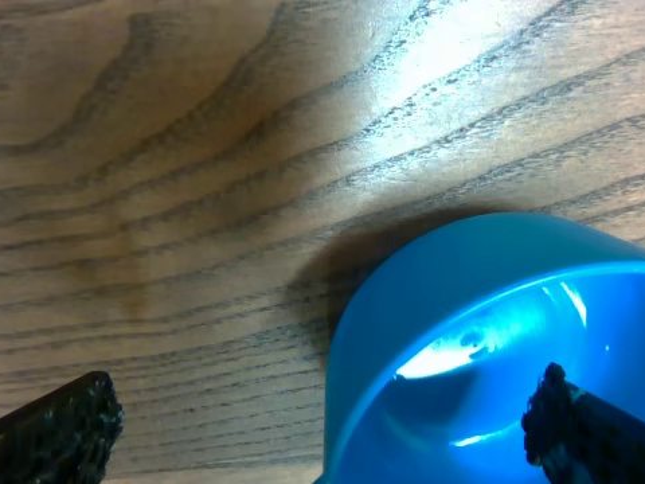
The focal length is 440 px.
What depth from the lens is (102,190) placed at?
0.104m

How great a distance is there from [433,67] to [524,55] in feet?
0.068

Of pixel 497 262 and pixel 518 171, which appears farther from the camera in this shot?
pixel 518 171

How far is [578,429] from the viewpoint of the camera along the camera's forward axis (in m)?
0.079

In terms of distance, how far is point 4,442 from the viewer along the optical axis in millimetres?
65

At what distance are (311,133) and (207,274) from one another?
0.144ft

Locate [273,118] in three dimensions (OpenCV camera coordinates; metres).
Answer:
(-0.011, -0.028, 0.099)

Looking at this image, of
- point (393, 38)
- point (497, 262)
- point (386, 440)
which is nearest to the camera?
point (497, 262)

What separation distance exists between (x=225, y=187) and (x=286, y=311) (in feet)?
0.117

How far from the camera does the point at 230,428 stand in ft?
0.419

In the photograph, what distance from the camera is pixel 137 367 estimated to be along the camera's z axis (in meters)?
0.120

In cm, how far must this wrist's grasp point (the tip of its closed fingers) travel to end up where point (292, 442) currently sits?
4.5

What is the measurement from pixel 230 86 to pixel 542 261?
7.3 cm

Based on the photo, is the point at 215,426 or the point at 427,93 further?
the point at 215,426

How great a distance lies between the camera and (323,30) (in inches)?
3.69

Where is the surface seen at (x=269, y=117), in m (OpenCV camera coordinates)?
(-0.012, -0.028, 0.099)

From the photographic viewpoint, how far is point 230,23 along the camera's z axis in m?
0.093

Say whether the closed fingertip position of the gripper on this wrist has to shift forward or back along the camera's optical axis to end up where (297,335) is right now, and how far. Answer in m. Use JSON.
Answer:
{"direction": "forward", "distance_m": 0.023}

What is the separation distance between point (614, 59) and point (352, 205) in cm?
6.8

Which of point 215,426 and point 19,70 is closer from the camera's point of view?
point 19,70

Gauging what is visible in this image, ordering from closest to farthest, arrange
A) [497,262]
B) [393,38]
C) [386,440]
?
[497,262] → [393,38] → [386,440]

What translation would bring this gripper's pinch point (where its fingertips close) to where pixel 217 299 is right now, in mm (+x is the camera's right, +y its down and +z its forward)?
(-28, -19, 19)

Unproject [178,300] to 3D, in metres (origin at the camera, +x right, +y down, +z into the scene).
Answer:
(-0.037, 0.015, 0.114)

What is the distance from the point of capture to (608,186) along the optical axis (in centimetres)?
10.6

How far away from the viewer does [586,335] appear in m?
0.115

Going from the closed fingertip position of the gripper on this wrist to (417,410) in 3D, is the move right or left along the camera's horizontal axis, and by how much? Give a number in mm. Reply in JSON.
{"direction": "right", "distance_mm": 26}

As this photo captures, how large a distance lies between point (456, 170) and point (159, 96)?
0.230 ft
